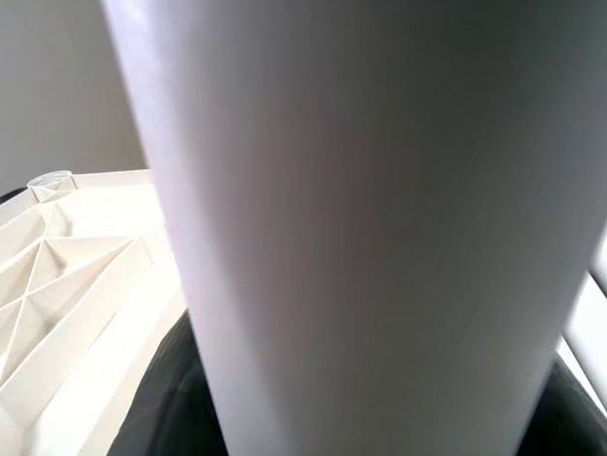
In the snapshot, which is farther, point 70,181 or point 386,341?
point 70,181

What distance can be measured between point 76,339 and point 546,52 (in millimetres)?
279

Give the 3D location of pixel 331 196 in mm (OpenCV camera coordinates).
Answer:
(3, -4, 45)

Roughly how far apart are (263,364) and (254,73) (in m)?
0.039

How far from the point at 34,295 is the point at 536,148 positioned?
33.5 centimetres

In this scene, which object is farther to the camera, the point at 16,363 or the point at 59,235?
the point at 59,235

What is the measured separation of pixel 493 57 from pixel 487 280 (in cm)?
2.6

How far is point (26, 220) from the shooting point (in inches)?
16.59

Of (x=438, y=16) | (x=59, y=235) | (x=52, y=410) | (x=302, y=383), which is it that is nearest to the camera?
(x=438, y=16)

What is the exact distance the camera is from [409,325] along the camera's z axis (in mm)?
52

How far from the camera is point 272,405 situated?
2.39 inches

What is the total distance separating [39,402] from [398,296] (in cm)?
23.3

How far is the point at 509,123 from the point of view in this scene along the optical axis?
42mm

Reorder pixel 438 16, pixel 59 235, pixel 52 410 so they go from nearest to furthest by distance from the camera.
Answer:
pixel 438 16
pixel 52 410
pixel 59 235

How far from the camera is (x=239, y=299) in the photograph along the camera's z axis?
5.3cm

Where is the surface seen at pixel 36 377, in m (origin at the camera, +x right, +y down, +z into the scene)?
(-0.150, 0.084, 0.220)

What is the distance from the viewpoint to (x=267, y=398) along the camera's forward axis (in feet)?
0.197

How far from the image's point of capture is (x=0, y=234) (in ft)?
1.298

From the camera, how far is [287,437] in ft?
0.209

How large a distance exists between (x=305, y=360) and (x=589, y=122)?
0.045m

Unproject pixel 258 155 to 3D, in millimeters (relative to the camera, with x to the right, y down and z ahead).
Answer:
(-5, -8, 45)

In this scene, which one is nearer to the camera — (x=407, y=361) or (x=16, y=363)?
(x=407, y=361)

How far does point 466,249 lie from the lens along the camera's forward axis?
0.155 feet
